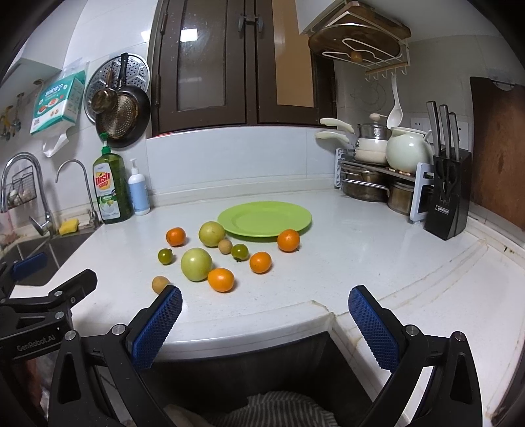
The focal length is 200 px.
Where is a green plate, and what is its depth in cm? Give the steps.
Location: (256, 218)
Edge pixels: (217, 221), (311, 217)
Apparent size = √((311 − 217)² + (221 − 217)²) = 94 px
True size ≈ 21.5 cm
Distance from the camera = focal length × true size / apparent size = 200 × 21.5 / 94 = 45.7 cm
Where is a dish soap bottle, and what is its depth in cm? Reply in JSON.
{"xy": [108, 168], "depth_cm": 45.6}
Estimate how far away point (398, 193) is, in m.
0.519
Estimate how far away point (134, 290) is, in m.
0.256
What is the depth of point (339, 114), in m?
0.747
